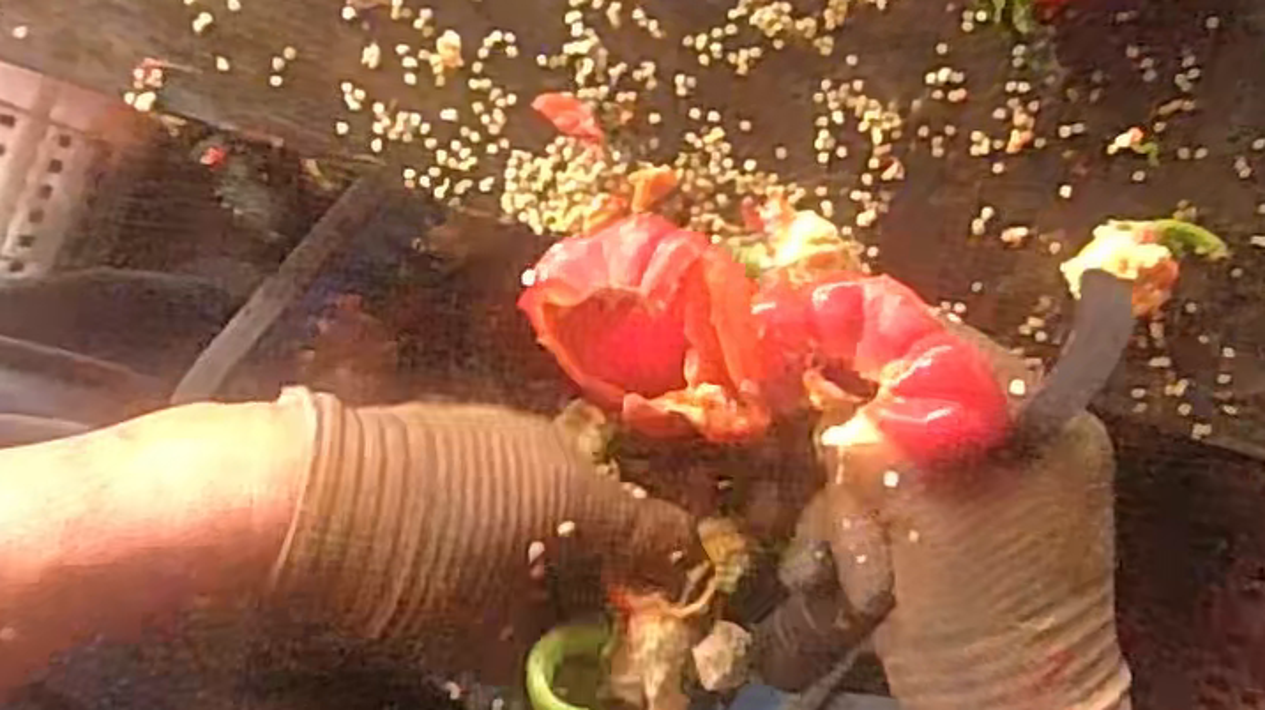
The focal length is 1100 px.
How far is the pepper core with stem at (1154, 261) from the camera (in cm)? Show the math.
Edges: (1060, 270), (1227, 247)
Actual span ≈ 7.4 cm
Span in the image = sqrt((1227 - 1060)^2 + (270 - 247)^2) = 169 px
Depth = focal length * actual span / span in the image = 1100 * 7.4 / 169 = 48.2 cm
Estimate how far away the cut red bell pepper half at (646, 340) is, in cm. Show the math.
Edges: (517, 304), (752, 304)
Actual span ≈ 7.3 cm
Span in the image = 752 - 517 = 235 px
Depth = focal length * actual span / span in the image = 1100 * 7.3 / 235 = 34.2 cm
